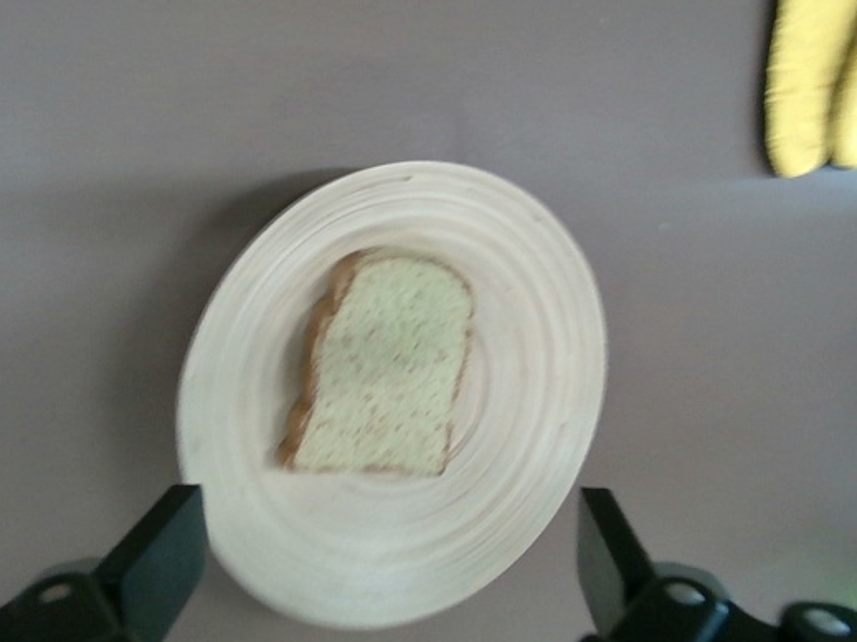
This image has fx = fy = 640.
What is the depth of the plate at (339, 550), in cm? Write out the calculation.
Actual size ≈ 30.2 cm
Edges: (266, 601), (515, 186)
Apparent size = √((515 − 266)² + (601 − 186)²) = 484 px
Depth = focal length × actual size / apparent size = 640 × 30.2 / 484 = 39.9 cm
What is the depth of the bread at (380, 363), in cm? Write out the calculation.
Actual size ≈ 14.2 cm
Edges: (360, 470), (403, 252)
Apparent size = √((403 − 360)² + (470 − 252)²) = 222 px
Depth = focal length × actual size / apparent size = 640 × 14.2 / 222 = 40.9 cm
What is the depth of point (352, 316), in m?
0.386
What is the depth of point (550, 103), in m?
0.482
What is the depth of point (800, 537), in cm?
73.7
